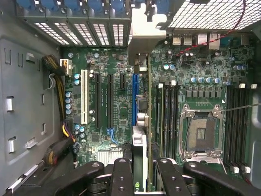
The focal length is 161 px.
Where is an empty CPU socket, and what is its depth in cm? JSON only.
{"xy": [202, 130], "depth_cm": 27.9}
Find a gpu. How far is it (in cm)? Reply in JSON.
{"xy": [141, 139], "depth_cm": 13.5}
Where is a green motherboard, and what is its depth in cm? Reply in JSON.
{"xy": [106, 102], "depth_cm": 26.8}
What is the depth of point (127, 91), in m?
0.269
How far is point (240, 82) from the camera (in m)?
0.274
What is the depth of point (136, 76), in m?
0.262
